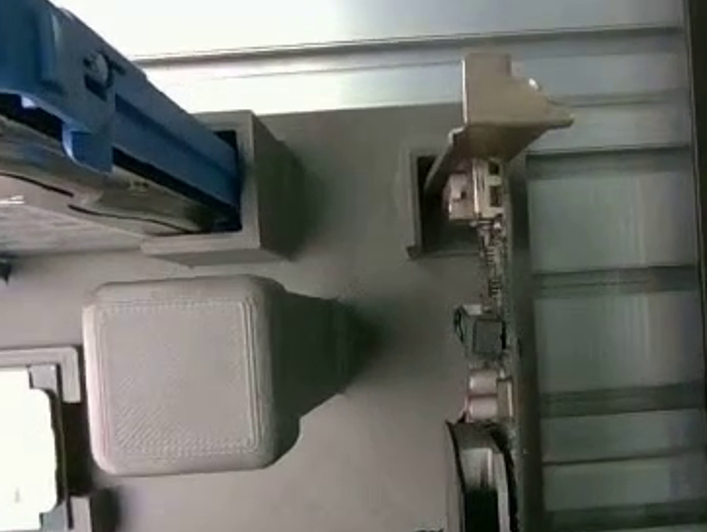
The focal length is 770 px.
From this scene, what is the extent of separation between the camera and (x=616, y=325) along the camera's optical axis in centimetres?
24.6

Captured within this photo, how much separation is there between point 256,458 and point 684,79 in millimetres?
203

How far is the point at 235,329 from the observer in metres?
0.113

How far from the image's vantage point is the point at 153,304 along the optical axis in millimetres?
115

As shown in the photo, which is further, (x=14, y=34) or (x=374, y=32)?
(x=374, y=32)

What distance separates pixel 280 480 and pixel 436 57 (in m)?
0.148

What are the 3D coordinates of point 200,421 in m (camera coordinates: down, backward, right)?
(0.023, -0.113, -0.022)

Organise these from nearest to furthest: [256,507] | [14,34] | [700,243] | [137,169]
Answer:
[14,34] < [137,169] < [700,243] < [256,507]

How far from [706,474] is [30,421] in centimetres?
21.7

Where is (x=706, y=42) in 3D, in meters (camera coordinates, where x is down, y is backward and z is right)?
(-0.069, -0.231, 0.108)

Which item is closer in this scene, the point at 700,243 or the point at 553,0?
the point at 700,243

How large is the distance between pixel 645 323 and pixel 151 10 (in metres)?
0.194

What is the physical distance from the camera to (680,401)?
0.241 metres

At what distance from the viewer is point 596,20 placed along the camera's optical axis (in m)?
0.253

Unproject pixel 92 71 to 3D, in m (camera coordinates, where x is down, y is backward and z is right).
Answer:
(-0.031, -0.134, -0.042)

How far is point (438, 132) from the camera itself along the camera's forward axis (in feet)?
0.838

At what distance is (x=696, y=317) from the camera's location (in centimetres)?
24.2

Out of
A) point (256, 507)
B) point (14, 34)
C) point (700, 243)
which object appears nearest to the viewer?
point (14, 34)

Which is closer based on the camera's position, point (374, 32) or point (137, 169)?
point (137, 169)

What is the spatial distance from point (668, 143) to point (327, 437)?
14.8 cm

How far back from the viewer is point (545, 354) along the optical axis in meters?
0.249

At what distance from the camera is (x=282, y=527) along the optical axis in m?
0.251
